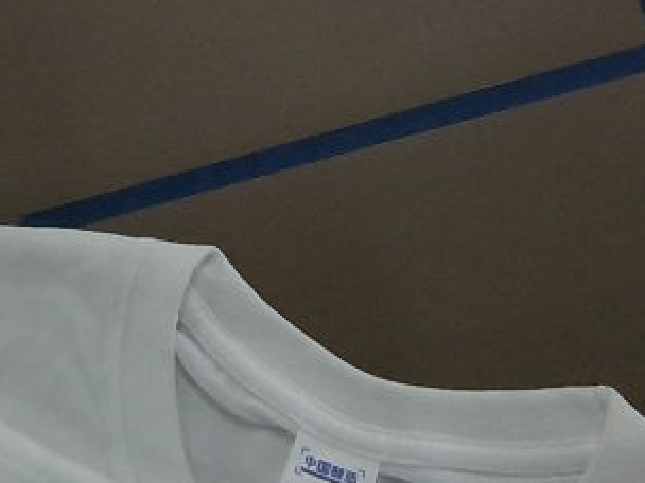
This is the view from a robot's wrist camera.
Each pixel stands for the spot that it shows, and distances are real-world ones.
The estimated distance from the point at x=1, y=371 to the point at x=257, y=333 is 9.5 cm.
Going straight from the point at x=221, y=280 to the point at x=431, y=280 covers 7.6 cm.
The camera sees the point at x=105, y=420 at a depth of 35.5 cm.
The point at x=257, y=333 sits 35.8 cm from the camera.
